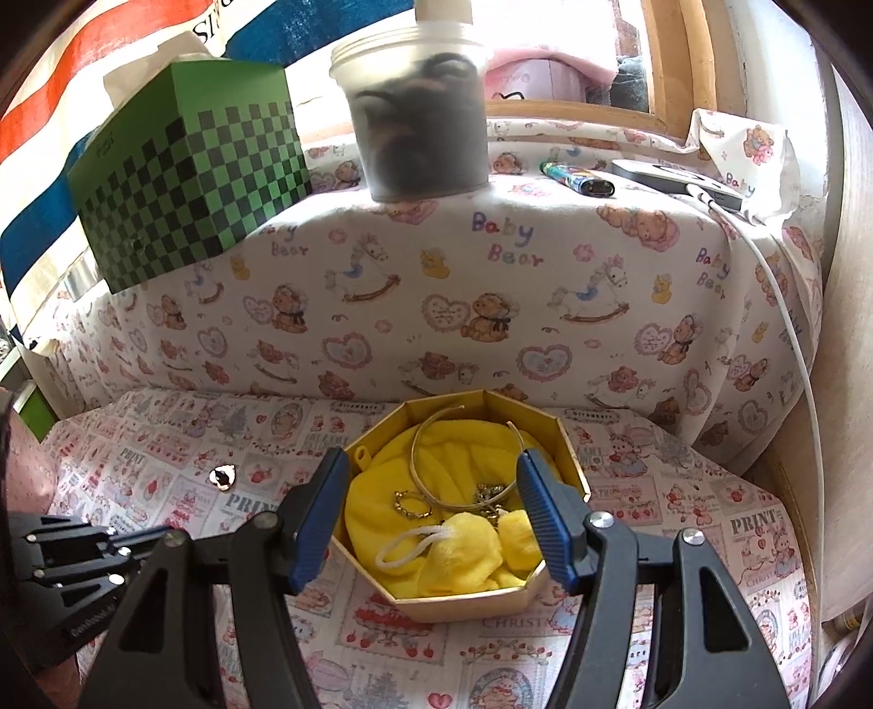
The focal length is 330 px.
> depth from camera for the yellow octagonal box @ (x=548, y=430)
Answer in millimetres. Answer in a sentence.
It's about 167 mm away.
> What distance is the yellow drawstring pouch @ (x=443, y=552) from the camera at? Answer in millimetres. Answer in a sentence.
I'd say 111 mm.
